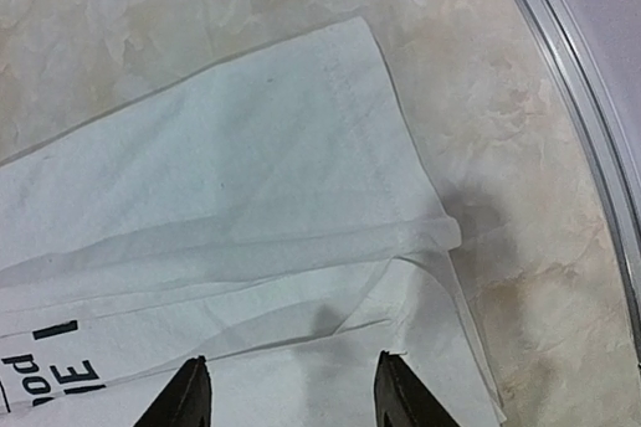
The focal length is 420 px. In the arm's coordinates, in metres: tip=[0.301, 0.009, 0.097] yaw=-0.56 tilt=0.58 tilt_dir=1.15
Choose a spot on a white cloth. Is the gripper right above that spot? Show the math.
White cloth: at (226, 220)
Spot straight below the gripper: (309, 307)
Offset right in the image ≈ -0.036 m
Offset up in the image ≈ 0.040 m
Image right, in the arm's axes = (cos(yaw), sin(yaw)) = (cos(-0.56), sin(-0.56)) = (0.847, -0.531)
Image up, in the arm's axes = (-sin(yaw), cos(yaw)) = (0.531, 0.847)
Move = offset right × image right + offset up × image up = -0.036 × (0.847, -0.531) + 0.040 × (0.531, 0.847) = (-0.009, 0.053) m
Target = tip + move = (0.301, 0.009) + (-0.009, 0.053) = (0.292, 0.062) m
Distance to move = √((-0.009)² + 0.053²) = 0.054 m
Lined up (within 0.02 m)? 0.054 ≥ 0.02, so no
